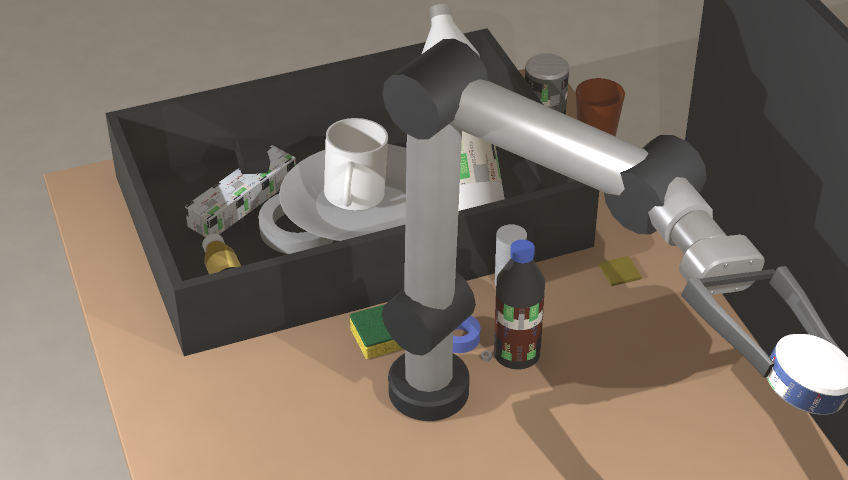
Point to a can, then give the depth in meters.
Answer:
[809,374], 1.539 meters

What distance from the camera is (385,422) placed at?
2.013 m

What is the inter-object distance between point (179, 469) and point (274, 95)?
25.77 inches

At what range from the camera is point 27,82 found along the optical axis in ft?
12.139

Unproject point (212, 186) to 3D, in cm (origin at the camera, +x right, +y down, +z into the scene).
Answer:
(-31.4, -7.9, 235.6)

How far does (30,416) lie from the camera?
9.596 feet

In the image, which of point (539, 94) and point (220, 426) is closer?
point (220, 426)

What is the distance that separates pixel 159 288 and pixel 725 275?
861mm

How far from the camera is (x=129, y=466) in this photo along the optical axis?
1.961 m

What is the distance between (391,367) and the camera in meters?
2.039

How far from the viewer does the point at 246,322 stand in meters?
2.102

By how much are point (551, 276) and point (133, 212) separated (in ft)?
1.973

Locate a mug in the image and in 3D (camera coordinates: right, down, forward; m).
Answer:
(355, 163), at (-0.095, -0.106, 2.198)

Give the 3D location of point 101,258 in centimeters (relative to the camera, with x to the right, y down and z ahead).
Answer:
(-45.6, 2.6, 224.3)

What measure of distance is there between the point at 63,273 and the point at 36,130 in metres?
0.492

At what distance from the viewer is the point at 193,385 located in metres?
2.061

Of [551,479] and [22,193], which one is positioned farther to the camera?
[22,193]

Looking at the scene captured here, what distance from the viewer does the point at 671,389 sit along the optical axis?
2.054 meters

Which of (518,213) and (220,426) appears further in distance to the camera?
(518,213)
